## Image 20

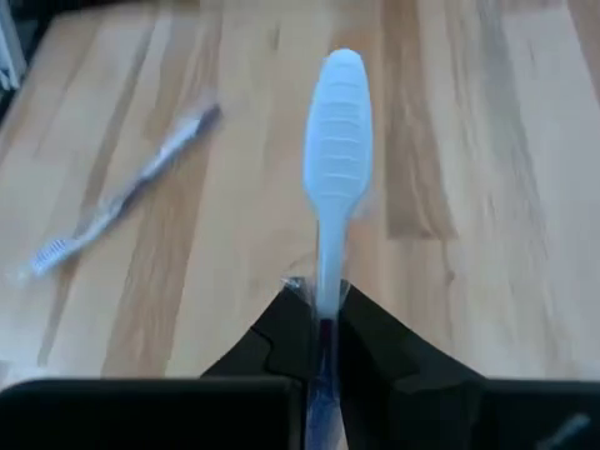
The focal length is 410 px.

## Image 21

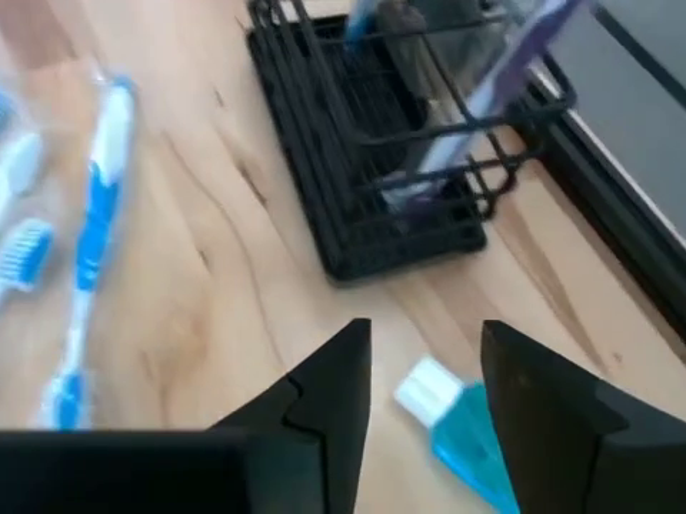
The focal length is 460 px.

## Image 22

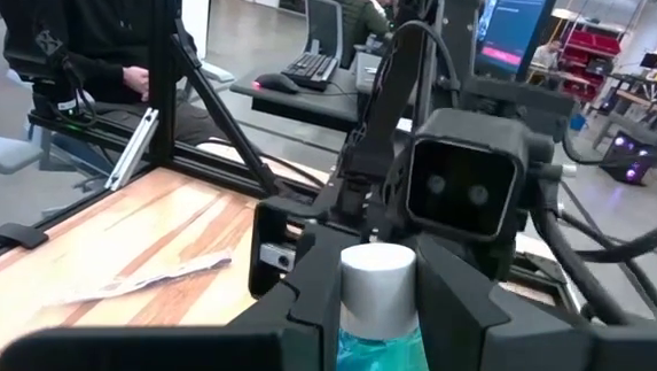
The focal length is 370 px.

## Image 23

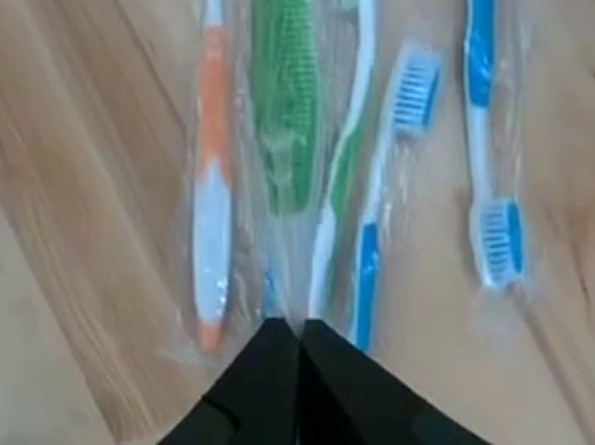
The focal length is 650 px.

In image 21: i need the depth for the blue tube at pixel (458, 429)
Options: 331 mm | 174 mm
174 mm
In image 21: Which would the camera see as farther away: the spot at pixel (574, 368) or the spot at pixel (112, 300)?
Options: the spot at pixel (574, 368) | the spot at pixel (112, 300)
the spot at pixel (112, 300)
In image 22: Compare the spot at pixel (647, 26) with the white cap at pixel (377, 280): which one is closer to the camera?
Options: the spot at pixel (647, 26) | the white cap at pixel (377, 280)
the white cap at pixel (377, 280)
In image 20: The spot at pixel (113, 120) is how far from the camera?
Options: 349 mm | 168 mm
349 mm
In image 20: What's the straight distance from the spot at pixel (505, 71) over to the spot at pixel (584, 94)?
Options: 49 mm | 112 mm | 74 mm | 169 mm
49 mm
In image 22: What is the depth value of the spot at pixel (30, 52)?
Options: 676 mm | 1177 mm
676 mm
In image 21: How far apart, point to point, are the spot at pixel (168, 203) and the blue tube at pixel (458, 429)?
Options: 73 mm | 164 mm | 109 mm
164 mm
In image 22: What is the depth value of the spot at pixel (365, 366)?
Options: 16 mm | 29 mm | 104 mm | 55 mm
104 mm
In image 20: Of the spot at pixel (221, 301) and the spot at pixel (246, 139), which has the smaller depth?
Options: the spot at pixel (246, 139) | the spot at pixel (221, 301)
the spot at pixel (221, 301)
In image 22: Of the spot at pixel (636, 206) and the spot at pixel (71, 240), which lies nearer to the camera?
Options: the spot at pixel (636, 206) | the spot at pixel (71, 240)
the spot at pixel (71, 240)
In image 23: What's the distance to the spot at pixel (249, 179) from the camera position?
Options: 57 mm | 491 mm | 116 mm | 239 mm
239 mm
